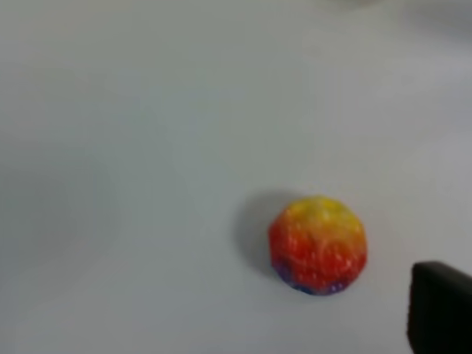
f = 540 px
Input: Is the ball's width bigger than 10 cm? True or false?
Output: false
